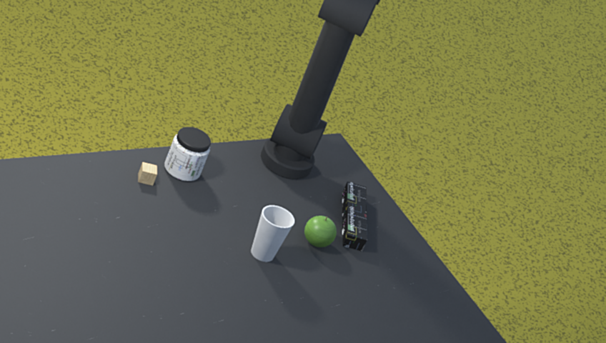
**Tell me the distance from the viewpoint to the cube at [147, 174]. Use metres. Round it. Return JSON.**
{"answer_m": 4.9}

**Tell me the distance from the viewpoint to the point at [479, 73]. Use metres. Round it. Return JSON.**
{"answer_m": 7.7}

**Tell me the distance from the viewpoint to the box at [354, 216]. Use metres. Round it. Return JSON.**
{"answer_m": 5.0}

